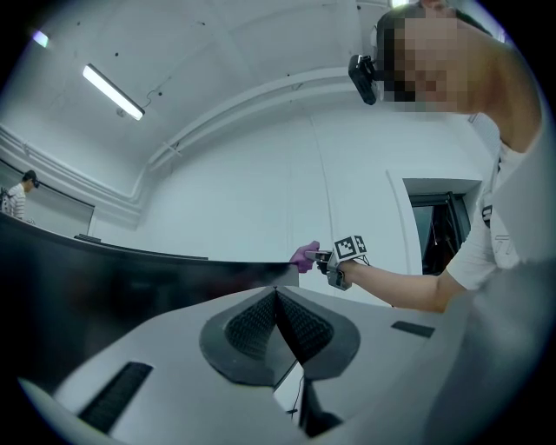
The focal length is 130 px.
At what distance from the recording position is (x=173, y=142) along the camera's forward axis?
1565 millimetres

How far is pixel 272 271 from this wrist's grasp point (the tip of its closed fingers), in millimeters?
205

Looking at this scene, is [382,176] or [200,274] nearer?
[200,274]

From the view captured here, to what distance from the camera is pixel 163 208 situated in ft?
6.340

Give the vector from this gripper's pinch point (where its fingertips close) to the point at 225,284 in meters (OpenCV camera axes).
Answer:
(-0.087, 0.043, 0.076)

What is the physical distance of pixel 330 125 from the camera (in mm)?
1185

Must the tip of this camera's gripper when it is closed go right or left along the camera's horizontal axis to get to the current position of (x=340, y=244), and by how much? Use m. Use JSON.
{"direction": "right", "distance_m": 0.171}

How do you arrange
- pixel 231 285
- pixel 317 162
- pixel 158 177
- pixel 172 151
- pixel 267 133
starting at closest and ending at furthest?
1. pixel 231 285
2. pixel 317 162
3. pixel 267 133
4. pixel 172 151
5. pixel 158 177

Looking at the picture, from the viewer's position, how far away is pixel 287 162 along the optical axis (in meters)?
1.232

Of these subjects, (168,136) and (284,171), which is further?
(168,136)

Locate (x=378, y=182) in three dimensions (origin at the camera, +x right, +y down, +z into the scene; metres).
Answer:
(0.813, -0.319, 0.869)

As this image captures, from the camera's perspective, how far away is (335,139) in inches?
43.91

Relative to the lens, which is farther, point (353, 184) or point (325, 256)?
point (353, 184)

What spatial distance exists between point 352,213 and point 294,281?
0.753 m

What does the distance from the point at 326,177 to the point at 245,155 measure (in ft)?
3.367

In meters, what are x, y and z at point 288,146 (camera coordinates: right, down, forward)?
(0.134, -0.822, 1.289)

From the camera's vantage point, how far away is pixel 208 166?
1720 mm

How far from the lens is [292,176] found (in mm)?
1171

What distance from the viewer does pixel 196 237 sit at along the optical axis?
4.604 feet

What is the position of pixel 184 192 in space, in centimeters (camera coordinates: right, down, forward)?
(-142.7, -47.3, 177.4)

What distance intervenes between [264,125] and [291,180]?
42.01 inches

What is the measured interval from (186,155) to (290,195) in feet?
8.186

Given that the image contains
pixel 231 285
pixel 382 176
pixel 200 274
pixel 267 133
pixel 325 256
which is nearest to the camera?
pixel 200 274

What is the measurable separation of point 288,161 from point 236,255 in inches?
41.09

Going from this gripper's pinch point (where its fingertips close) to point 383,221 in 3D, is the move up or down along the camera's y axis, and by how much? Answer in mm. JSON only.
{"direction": "up", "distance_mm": 65}

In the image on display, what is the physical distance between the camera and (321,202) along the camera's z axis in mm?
1006

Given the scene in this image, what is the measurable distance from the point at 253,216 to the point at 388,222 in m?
1.107
